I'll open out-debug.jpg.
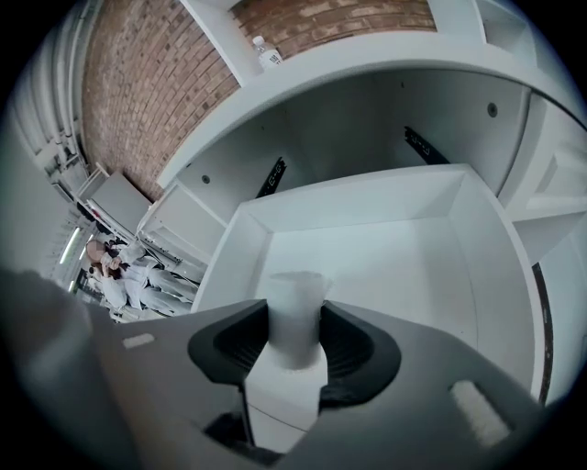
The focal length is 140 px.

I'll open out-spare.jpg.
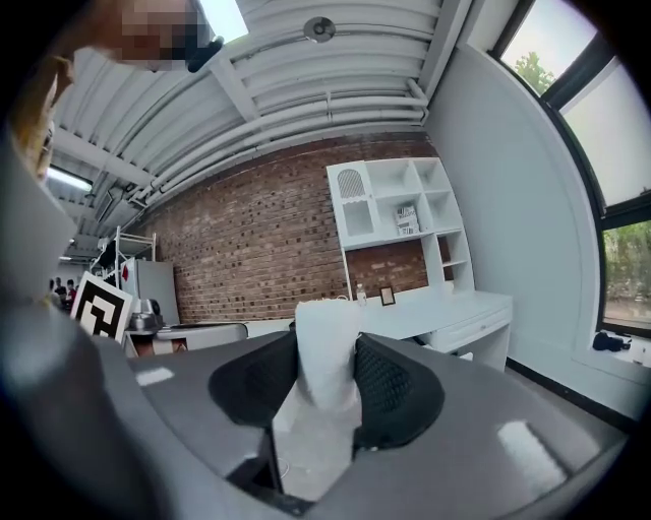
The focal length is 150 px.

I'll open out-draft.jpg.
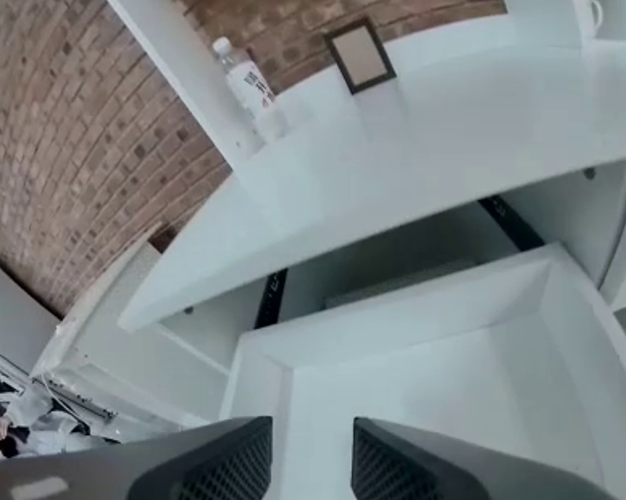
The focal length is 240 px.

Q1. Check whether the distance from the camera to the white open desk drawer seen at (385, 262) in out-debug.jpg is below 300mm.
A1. yes

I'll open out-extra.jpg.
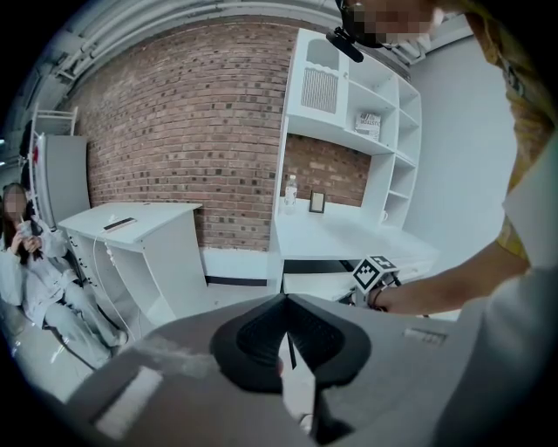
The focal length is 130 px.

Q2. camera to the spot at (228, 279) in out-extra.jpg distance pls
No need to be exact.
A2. About 1092mm from the camera.

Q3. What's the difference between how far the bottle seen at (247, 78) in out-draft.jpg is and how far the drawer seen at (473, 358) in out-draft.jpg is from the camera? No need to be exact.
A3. Around 215mm deeper.

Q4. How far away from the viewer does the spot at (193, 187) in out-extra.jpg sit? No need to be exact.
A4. The depth is 838mm.

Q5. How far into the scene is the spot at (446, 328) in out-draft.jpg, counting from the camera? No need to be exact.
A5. Somewhere near 211mm.

